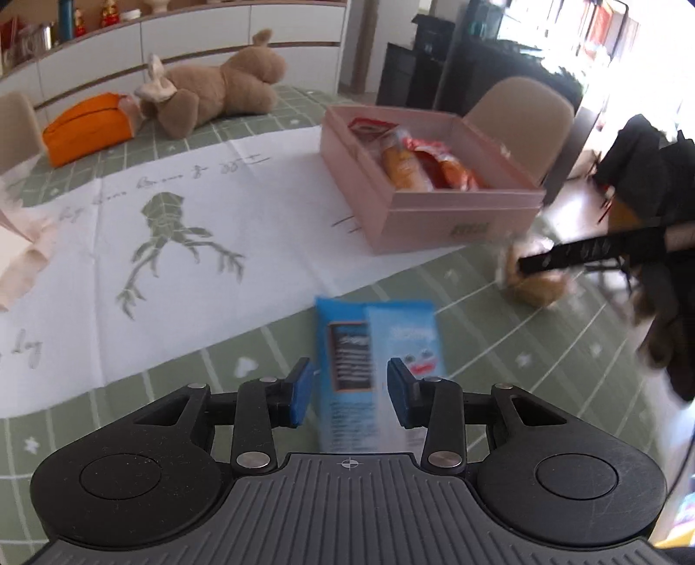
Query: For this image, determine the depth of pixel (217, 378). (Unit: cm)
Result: Pixel (217, 378) is at a depth of 19.5 cm.
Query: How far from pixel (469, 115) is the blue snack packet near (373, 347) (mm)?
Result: Pixel (469, 115) lies at a distance from the blue snack packet near (373, 347) of about 1143 mm.
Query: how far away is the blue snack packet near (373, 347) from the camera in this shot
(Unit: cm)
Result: The camera is separated from the blue snack packet near (373, 347) by 21.0 cm.
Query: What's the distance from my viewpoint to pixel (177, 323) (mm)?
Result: The distance from the camera to pixel (177, 323) is 215 mm.
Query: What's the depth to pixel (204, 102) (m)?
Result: From where the picture was taken, pixel (204, 102) is about 0.376 m away.
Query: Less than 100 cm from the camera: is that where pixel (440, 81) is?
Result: No.
